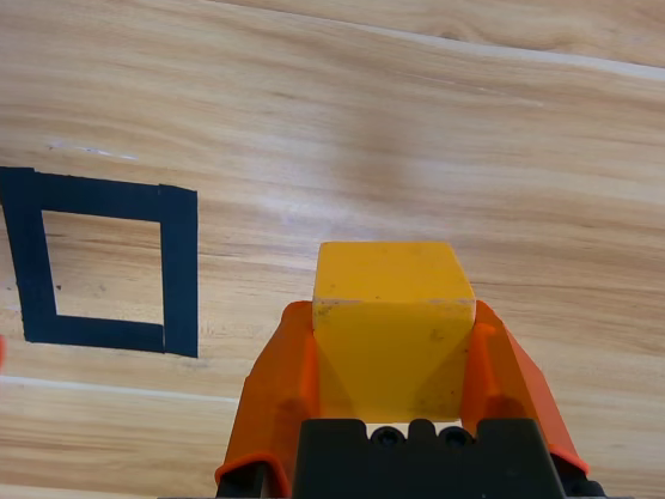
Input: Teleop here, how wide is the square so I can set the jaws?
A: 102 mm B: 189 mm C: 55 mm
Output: A
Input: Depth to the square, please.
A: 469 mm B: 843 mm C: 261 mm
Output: C
